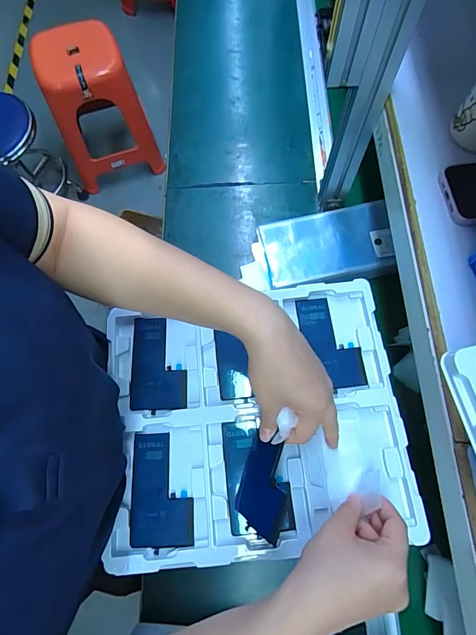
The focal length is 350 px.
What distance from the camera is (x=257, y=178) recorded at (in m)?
0.681

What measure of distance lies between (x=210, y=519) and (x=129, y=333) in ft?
0.736

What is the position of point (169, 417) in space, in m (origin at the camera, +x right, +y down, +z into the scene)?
(-0.076, 0.111, 0.384)

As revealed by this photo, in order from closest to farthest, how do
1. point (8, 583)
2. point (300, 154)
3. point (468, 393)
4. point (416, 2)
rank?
1. point (8, 583)
2. point (468, 393)
3. point (416, 2)
4. point (300, 154)

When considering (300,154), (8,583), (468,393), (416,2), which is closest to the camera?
(8,583)

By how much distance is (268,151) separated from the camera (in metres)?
0.702

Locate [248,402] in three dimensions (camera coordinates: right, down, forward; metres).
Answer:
(0.012, 0.097, 0.396)

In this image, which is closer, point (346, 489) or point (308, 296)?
point (346, 489)

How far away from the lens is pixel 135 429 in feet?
1.250

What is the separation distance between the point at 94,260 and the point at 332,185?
449 millimetres

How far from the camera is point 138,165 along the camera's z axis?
1.454 metres

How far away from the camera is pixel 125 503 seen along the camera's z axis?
1.212 ft

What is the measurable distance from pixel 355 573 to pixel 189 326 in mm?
282

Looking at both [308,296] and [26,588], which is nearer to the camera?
[26,588]

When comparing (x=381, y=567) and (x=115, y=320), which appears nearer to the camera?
(x=381, y=567)

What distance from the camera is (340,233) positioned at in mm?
590

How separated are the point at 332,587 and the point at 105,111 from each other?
5.945 feet

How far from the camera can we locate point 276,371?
0.934 ft

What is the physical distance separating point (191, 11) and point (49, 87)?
22.96 inches

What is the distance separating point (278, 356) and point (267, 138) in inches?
23.32

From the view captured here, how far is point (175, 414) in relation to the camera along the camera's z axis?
0.384 metres

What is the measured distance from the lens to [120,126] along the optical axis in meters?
1.605

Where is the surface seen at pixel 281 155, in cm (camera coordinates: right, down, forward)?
(8.8, -32.8, 70.0)
